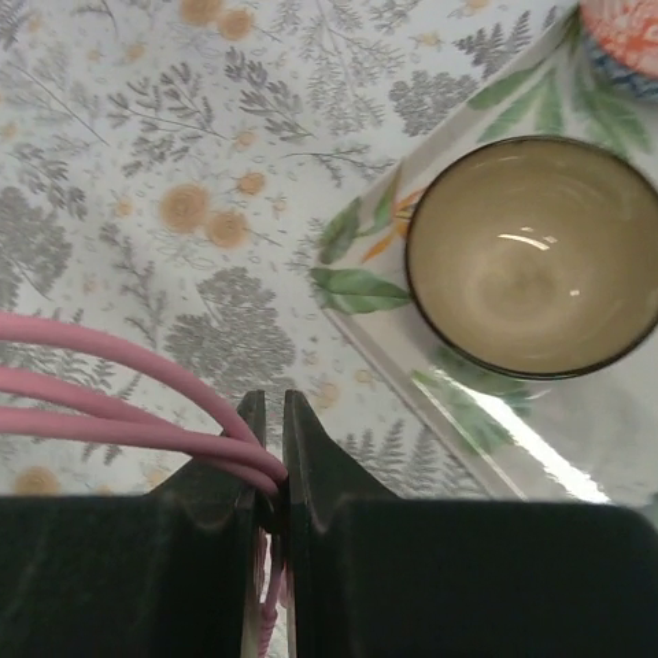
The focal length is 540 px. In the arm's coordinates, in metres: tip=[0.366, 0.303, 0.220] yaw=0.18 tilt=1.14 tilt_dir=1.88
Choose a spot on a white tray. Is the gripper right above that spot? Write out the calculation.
White tray: pixel (620, 432)
Where the gripper would land: (366, 444)
Gap right in the image ≈ 0.144 m
Gap up in the image ≈ 0.004 m
Image right, in the arm's axes = (cos(yaw), sin(yaw)) = (cos(0.18), sin(0.18)) = (0.984, 0.179)
Image up, in the arm's axes = (-sin(yaw), cos(yaw)) = (-0.179, 0.984)
Move = gap right × image right + gap up × image up = 0.144 × (0.984, 0.179) + 0.004 × (-0.179, 0.984) = (0.141, 0.030) m
Target = tip + move = (0.366, 0.303) + (0.141, 0.030) = (0.507, 0.333) m
Length of the move = √(0.141² + 0.030²) = 0.144 m
Lined up (within 0.02 m)? 0.144 ≥ 0.02, so no
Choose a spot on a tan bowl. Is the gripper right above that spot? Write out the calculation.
Tan bowl: pixel (544, 247)
Where the gripper would land: (366, 444)
Gap right in the image ≈ 0.112 m
Gap up in the image ≈ 0.111 m
Image right, in the arm's axes = (cos(yaw), sin(yaw)) = (cos(0.18), sin(0.18)) = (0.984, 0.179)
Image up, in the arm's axes = (-sin(yaw), cos(yaw)) = (-0.179, 0.984)
Move = gap right × image right + gap up × image up = 0.112 × (0.984, 0.179) + 0.111 × (-0.179, 0.984) = (0.090, 0.129) m
Target = tip + move = (0.366, 0.303) + (0.090, 0.129) = (0.456, 0.432) m
Length of the move = √(0.090² + 0.129²) = 0.157 m
Lined up (within 0.02 m)? 0.157 ≥ 0.02, so no
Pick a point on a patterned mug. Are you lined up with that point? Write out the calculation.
Patterned mug: pixel (654, 48)
Where the gripper would land: (366, 444)
Gap right in the image ≈ 0.192 m
Gap up in the image ≈ 0.240 m
Image right, in the arm's axes = (cos(yaw), sin(yaw)) = (cos(0.18), sin(0.18)) = (0.984, 0.179)
Image up, in the arm's axes = (-sin(yaw), cos(yaw)) = (-0.179, 0.984)
Move = gap right × image right + gap up × image up = 0.192 × (0.984, 0.179) + 0.240 × (-0.179, 0.984) = (0.146, 0.271) m
Target = tip + move = (0.366, 0.303) + (0.146, 0.271) = (0.512, 0.574) m
Length of the move = √(0.146² + 0.271²) = 0.308 m
Lined up (within 0.02 m)? 0.308 ≥ 0.02, so no
